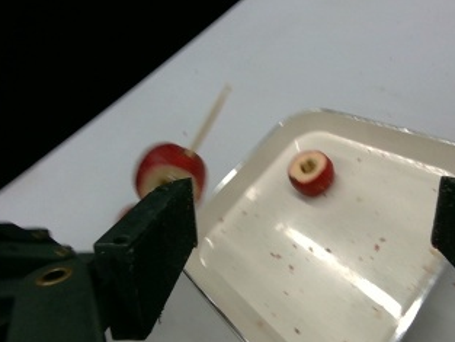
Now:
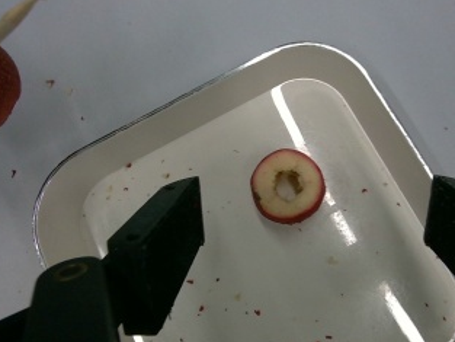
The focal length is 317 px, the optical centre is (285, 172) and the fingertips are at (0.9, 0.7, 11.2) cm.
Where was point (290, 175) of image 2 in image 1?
[307, 162]
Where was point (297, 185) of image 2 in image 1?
[312, 164]
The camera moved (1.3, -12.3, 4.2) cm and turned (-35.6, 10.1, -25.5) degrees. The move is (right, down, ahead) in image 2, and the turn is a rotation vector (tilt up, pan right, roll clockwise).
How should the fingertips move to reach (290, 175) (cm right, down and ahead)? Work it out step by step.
Same point in image 1: (307, 162)
Lens distortion: small
With the camera's turn undone = (307, 162) rotated by (35.6, -10.1, 25.5) degrees = (304, -62)
Disparity in y = -62 - 175 = -237 px
Pixels from centre = -62 - 172 = -234 px
Depth = (focal length * move down - pixels from centre * move ahead) / disparity = (317 * (-12.3) - (-234) * 4.2) / (-237) = (-3899.1 - (-982.8)) / (-237) = -2916.3 / (-237) = 12.3 cm
Right of the camera = (x - centre x) * depth / focal length = (290 - 285) * 12.3 / 317 = 0.2 cm
Down from the camera = (y - centre y) * depth / focal length = (175 - 172) * 12.3 / 317 = 0.1 cm
From the fingertips = (right, down, depth) - fingertips = (0.2, 0.1, 12.3) - (0.9, 0.7, 11.2) = (-0.7, -0.6, 1.1) cm
Between the fingers? maybe
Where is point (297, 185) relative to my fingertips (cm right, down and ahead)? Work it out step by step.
Same point in image 1: (312, 164)
Lens distortion: small
With the camera's turn undone = (312, 164) rotated by (35.6, -10.1, 25.5) degrees = (308, -56)
Disparity in y = -56 - 185 = -241 px
Pixels from centre = -56 - 172 = -228 px
Depth = (focal length * move down - pixels from centre * move ahead) / disparity = (317 * (-12.3) - (-228) * 4.2) / (-241) = (-3899.1 - (-957.6)) / (-241) = -2941.5 / (-241) = 12.2 cm
Right of the camera = (x - centre x) * depth / focal length = (297 - 285) * 12.2 / 317 = 0.5 cm
Down from the camera = (y - centre y) * depth / focal length = (185 - 172) * 12.2 / 317 = 0.5 cm
From the fingertips = (right, down, depth) - fingertips = (0.5, 0.5, 12.2) - (0.9, 0.7, 11.2) = (-0.4, -0.2, 1.0) cm
Between the fingers? maybe
